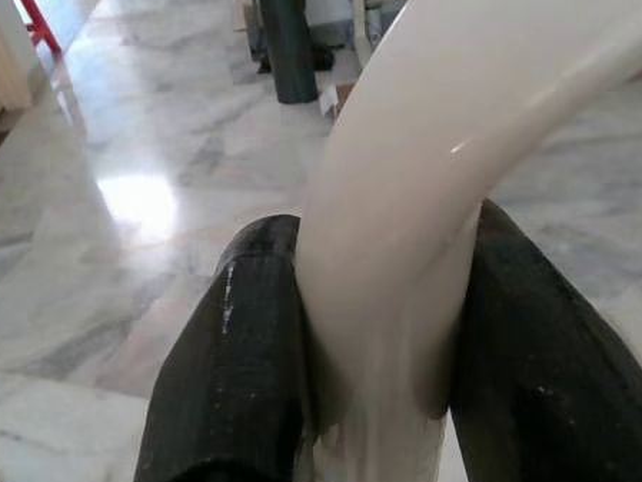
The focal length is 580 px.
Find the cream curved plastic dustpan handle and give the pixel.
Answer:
[475,95]

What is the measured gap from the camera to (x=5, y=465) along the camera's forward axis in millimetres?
872

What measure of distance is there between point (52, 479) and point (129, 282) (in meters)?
0.41

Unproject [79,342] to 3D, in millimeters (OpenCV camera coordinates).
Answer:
(-449, 187, 1042)

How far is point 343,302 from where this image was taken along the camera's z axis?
2.44 inches

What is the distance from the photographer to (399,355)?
67 mm

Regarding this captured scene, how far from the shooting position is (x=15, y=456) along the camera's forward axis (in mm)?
880

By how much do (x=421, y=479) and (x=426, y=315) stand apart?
0.05 metres

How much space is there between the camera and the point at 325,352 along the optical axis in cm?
6.9

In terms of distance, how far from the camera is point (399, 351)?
0.07 meters

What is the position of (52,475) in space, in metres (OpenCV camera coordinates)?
(-0.410, 0.357, 0.853)

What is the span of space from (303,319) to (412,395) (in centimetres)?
1.8

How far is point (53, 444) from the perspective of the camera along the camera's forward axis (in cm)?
88.8

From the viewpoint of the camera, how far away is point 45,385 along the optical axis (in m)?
0.98
